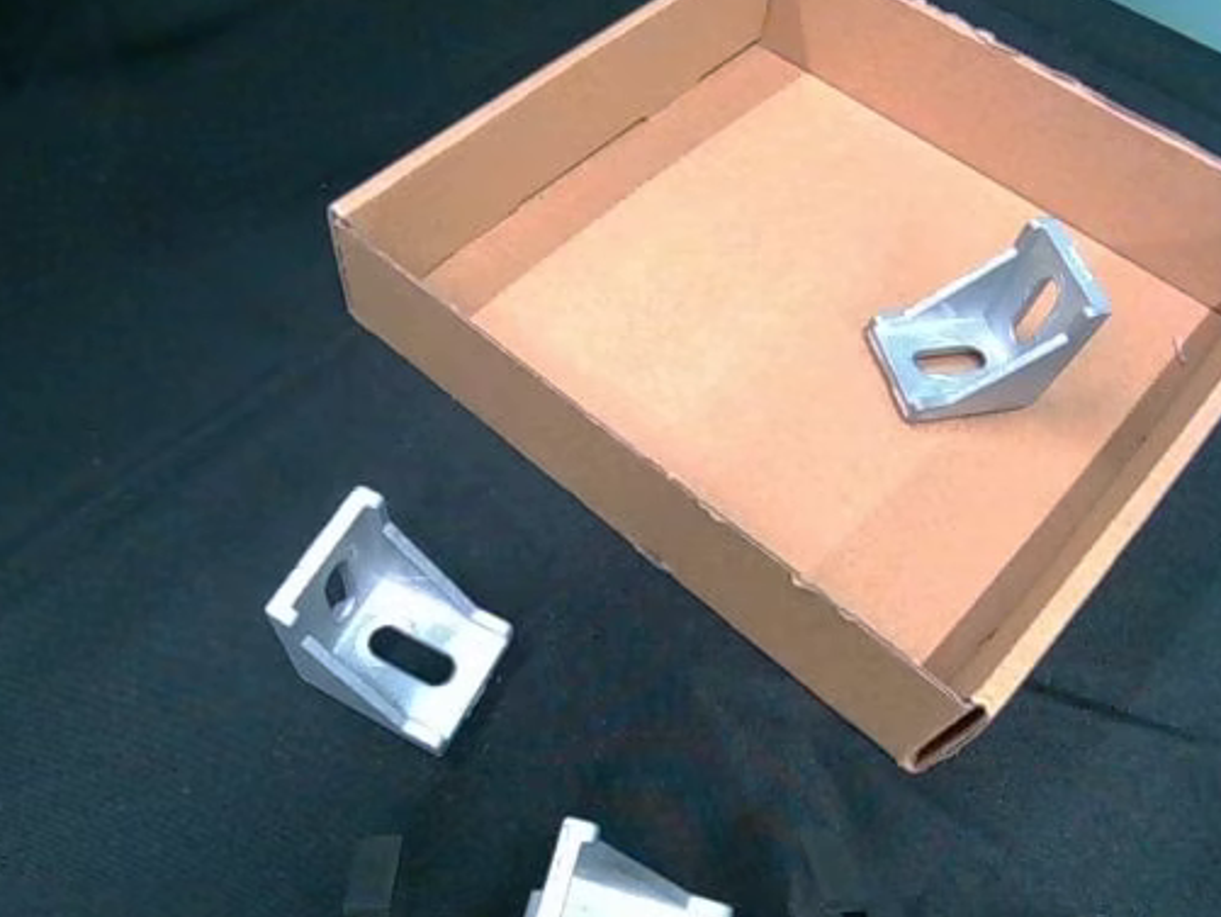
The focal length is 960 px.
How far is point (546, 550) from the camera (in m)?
0.249
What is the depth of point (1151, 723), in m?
0.233
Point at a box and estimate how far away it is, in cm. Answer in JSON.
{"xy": [643, 256], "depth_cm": 29.9}
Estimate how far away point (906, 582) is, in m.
0.247
